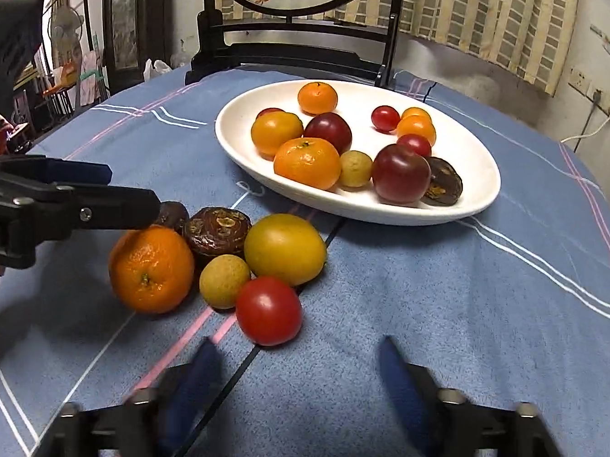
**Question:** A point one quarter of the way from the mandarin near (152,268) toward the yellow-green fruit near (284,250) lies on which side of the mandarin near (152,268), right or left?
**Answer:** Right.

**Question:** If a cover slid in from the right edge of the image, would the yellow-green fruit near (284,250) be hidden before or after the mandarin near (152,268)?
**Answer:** Before.

